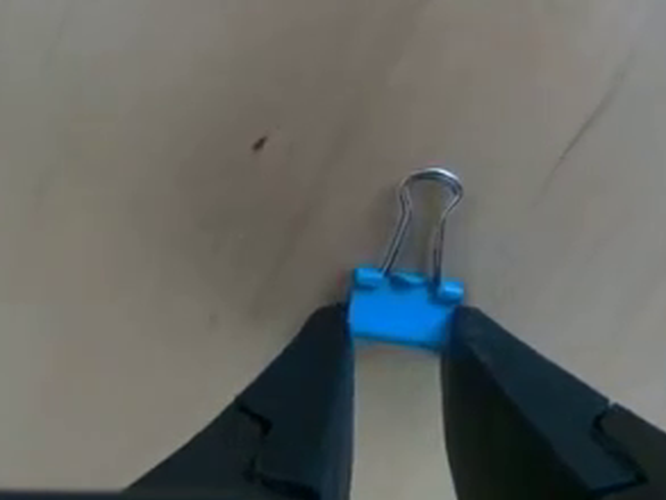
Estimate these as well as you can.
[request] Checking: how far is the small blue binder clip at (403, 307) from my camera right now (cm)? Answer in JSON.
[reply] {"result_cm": 10.1}
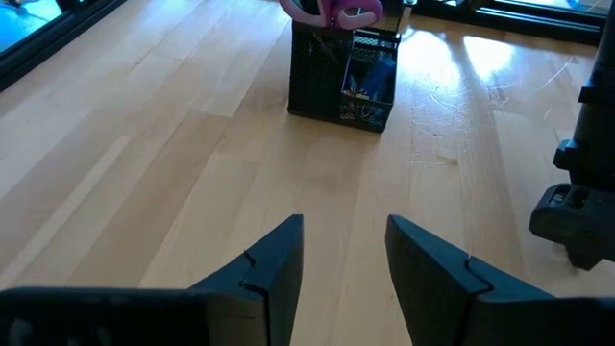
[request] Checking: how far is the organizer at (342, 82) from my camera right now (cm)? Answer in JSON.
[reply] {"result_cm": 28.7}
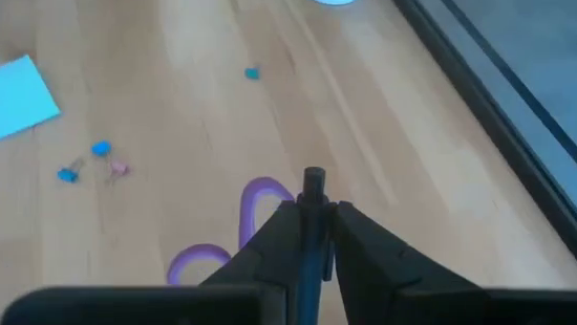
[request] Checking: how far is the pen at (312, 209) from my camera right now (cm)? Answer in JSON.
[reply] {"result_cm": 9.6}
